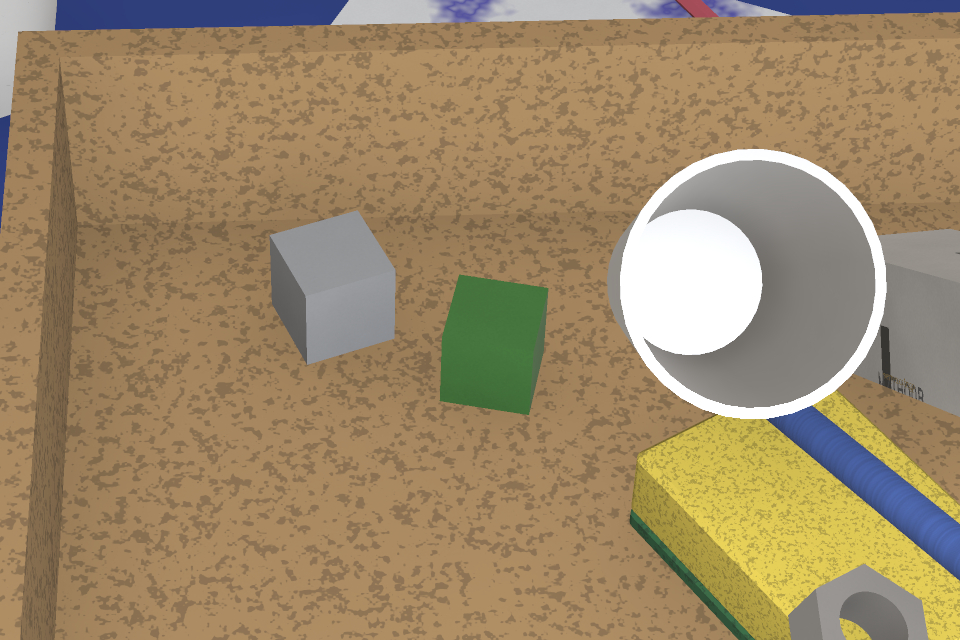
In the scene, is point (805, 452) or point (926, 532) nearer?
point (926, 532)

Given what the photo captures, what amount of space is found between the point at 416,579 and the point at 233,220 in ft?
0.550

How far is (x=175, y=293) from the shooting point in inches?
31.83

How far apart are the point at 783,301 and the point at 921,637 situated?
0.123 meters

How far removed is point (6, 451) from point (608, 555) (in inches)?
7.29

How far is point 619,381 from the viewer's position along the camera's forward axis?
2.582 ft

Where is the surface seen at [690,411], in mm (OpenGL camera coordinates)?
(67, -29, -779)

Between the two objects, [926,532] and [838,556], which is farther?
[838,556]

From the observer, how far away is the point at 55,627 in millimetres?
709

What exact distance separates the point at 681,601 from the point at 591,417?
77mm

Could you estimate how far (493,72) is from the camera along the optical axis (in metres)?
0.798

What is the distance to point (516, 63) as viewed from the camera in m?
0.796

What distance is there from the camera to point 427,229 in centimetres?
83.5

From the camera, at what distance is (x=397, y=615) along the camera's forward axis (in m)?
0.716

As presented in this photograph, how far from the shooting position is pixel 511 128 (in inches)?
32.11

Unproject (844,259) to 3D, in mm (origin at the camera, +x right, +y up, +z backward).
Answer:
(101, 17, -684)
